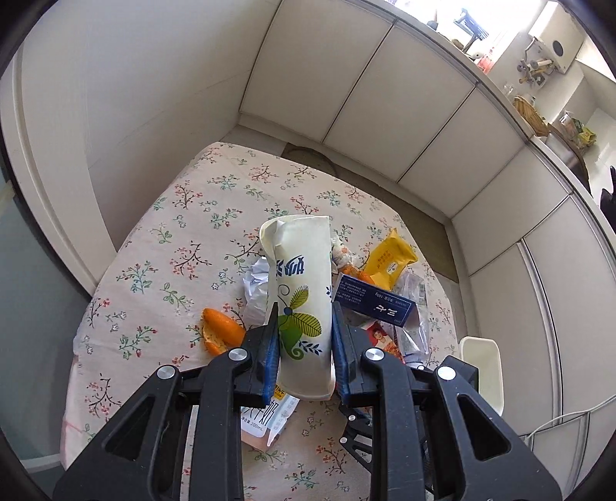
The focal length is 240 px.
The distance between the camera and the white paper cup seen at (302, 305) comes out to 9.1 centimeters.
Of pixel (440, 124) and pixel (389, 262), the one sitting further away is pixel (440, 124).
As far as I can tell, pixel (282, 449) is 20.3 centimeters from the camera.
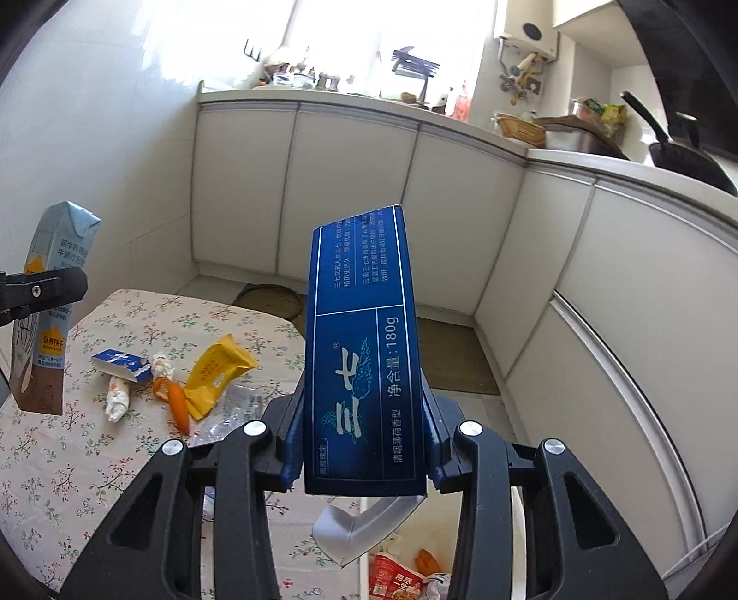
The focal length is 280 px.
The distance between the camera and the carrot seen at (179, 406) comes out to 29.8 centimeters.
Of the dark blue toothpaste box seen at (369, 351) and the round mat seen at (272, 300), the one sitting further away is the round mat.
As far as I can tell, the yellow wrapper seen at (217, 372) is 36.6 centimeters from the camera.
